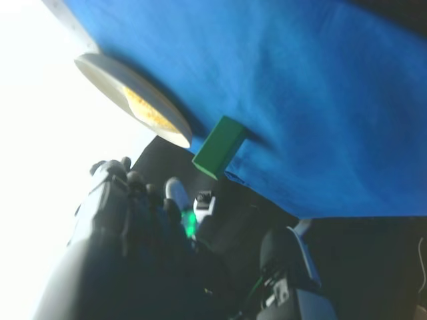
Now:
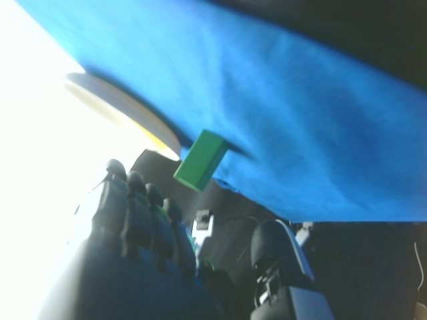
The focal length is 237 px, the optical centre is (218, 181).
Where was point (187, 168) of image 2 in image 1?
[204, 154]
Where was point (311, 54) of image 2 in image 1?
[373, 24]
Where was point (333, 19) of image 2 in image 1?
on the gripper
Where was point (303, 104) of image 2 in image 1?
[347, 85]
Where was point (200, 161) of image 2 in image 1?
[218, 147]
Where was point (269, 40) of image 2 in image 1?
[326, 9]
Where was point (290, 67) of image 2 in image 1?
[342, 42]
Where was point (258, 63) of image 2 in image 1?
[306, 37]
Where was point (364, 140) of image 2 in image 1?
[407, 125]
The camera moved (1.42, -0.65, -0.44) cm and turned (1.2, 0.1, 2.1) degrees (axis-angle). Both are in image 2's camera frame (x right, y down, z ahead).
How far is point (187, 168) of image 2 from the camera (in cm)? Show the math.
Same point in image 1: (204, 154)
Lens distortion: small
Corrected for the turn = (204, 154) rotated by (-1.2, -0.1, -2.1) degrees = (203, 160)
Parallax in x = 203 − 187 = 16 px
Pixels from centre = 203 − 218 = -15 px
Depth = (focal length × move right − pixels from centre × move ahead) ÷ parallax = (237 × 1.42 − (-15) × (-0.44)) ÷ 16 = (336.54 − 6.6) ÷ 16 = 329.94 ÷ 16 = 20.6 cm
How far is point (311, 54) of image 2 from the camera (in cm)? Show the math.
Same point in image 1: (373, 24)
Lens distortion: too large to triangulate
Depth by eye ≈ 6.9 cm
